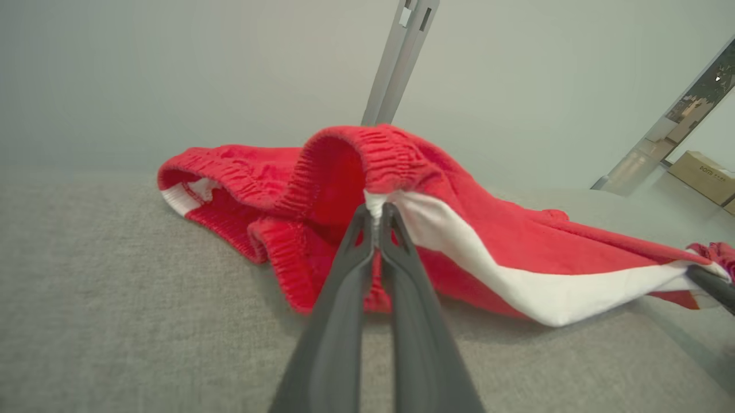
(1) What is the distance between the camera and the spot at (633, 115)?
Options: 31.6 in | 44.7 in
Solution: 31.6 in
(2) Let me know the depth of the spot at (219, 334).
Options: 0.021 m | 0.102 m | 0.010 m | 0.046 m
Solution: 0.102 m
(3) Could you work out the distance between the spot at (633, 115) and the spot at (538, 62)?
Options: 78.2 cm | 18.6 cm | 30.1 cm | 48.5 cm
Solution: 48.5 cm
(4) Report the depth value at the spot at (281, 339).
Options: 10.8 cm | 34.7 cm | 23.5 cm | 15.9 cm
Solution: 10.8 cm
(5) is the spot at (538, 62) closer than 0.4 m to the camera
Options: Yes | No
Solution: No
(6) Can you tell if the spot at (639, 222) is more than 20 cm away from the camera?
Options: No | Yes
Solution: Yes
